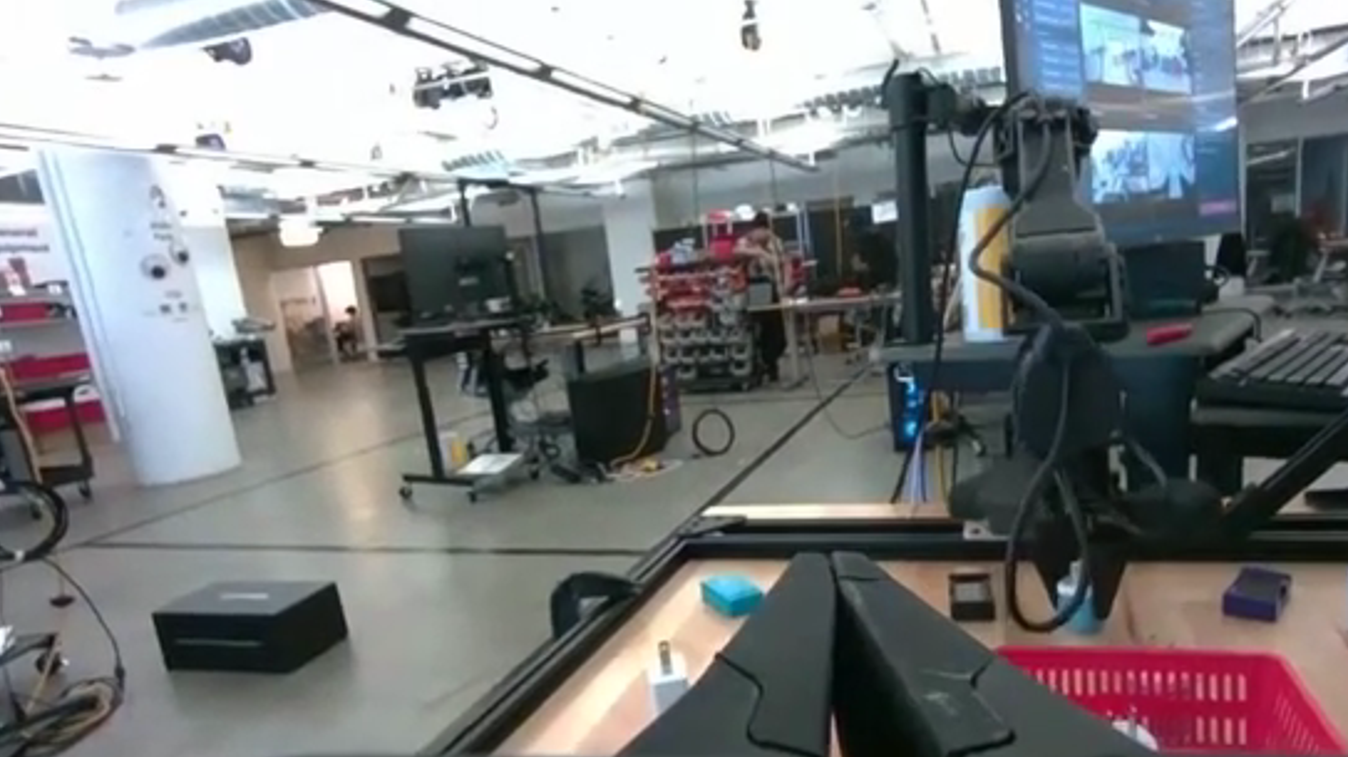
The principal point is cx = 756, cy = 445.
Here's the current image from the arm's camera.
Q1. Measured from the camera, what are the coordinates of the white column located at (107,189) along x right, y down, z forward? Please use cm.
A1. [-359.0, -140.7, 439.7]

